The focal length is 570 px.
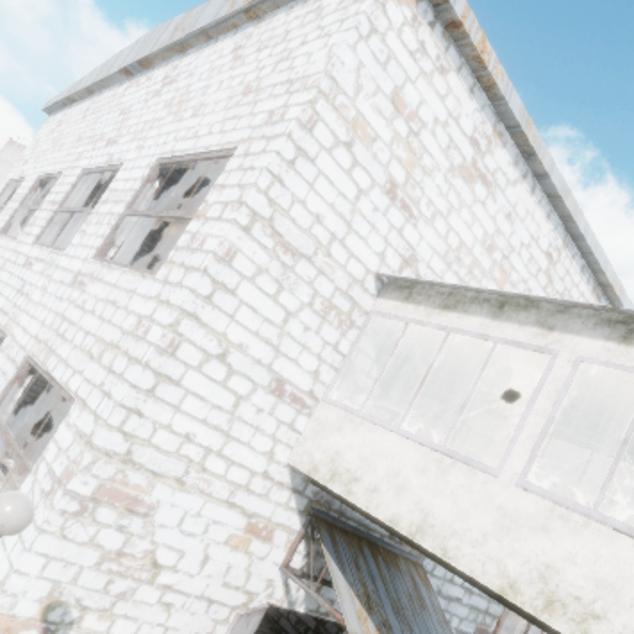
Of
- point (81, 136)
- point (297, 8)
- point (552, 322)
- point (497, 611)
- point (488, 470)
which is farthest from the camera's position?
point (81, 136)

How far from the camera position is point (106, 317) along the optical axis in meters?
7.94

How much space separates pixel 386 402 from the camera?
16.3 m

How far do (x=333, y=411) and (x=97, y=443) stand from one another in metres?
3.11

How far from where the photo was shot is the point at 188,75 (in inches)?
461

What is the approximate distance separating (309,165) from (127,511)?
15.8 ft

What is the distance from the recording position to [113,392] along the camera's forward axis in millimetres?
6604

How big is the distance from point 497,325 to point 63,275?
7.57 metres

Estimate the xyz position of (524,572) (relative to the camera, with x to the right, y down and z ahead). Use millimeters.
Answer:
(1926, 2375, 5181)

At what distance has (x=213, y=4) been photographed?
12.1 m

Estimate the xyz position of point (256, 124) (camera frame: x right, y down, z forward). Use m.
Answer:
(-0.83, -2.63, 7.99)

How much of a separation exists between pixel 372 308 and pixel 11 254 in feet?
33.0

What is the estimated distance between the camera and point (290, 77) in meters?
8.06

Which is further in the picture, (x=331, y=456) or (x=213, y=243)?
(x=331, y=456)

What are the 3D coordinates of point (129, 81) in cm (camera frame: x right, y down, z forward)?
(-493, -617, 1540)

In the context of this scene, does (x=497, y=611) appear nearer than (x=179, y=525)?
No

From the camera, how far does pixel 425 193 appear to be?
8.81m

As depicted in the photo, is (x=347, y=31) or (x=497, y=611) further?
(x=497, y=611)

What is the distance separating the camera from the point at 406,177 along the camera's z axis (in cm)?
850

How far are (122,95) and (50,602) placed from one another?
41.6ft

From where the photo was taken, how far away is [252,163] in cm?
738

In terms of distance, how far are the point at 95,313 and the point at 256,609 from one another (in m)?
4.74

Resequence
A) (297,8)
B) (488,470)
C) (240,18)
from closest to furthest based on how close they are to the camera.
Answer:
(488,470) < (297,8) < (240,18)
